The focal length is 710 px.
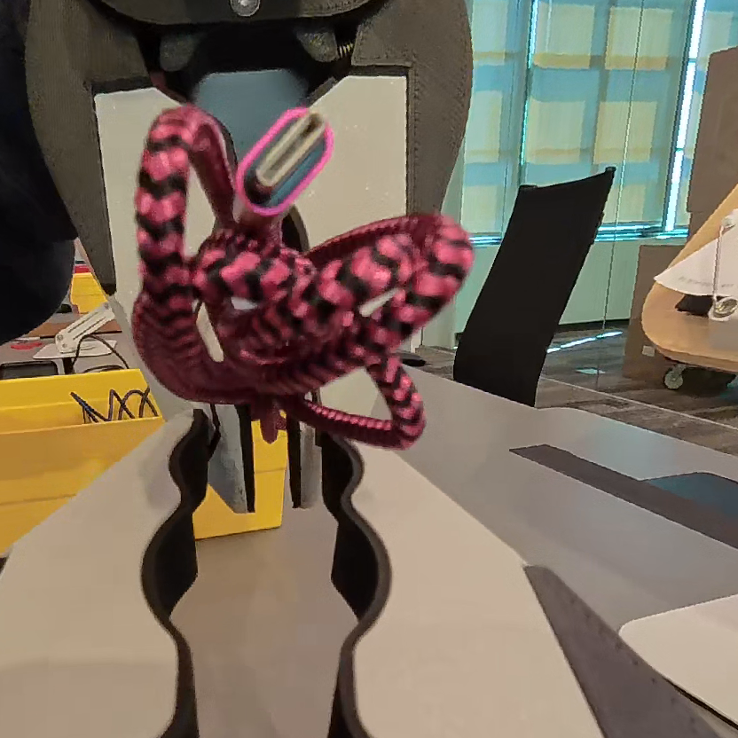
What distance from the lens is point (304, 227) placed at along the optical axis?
6.21 inches

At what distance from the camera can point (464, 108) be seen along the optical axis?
0.166 m

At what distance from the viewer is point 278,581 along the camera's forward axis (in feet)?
1.502

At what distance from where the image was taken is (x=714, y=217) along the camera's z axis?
45.7 centimetres

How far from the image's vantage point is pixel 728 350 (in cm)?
38.0

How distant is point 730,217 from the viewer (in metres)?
0.432

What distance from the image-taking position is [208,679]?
0.343 meters
